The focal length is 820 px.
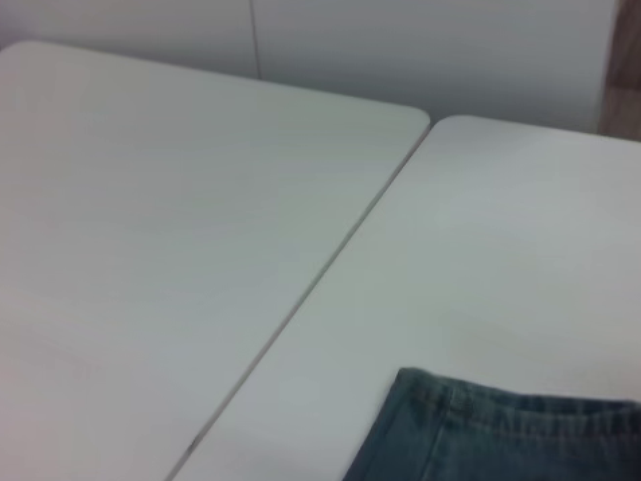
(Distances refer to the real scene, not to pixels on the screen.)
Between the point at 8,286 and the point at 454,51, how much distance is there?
494mm

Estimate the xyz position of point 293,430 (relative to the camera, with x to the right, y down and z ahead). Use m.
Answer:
(-0.018, 0.127, 0.544)

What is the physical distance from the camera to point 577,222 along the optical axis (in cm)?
69.7

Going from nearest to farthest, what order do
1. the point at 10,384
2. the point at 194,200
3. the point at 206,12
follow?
the point at 10,384 → the point at 194,200 → the point at 206,12

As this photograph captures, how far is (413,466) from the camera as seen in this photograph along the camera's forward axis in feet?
1.687

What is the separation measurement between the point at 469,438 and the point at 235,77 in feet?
1.824

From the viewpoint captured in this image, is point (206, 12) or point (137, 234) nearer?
point (137, 234)

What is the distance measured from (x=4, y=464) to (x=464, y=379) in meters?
0.315

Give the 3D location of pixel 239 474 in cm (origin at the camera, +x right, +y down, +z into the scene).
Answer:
(-5.2, 15.0, 51.9)

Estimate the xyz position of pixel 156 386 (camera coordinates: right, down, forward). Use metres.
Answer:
(-0.118, 0.105, 0.580)

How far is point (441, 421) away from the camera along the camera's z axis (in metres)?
0.540

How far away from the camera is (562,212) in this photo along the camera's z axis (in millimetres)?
709

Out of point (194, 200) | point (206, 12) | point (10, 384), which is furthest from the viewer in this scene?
point (206, 12)

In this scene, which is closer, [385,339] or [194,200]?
[385,339]

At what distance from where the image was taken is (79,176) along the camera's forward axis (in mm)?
802

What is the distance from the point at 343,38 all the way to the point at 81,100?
0.996ft

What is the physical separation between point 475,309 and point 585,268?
9.8cm

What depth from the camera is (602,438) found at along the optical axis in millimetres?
521

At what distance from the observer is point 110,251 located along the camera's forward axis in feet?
2.315

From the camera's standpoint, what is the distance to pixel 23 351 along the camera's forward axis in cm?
61.4

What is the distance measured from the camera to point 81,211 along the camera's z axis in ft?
2.481

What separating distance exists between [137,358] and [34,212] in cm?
23.5

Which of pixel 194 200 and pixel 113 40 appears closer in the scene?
pixel 194 200
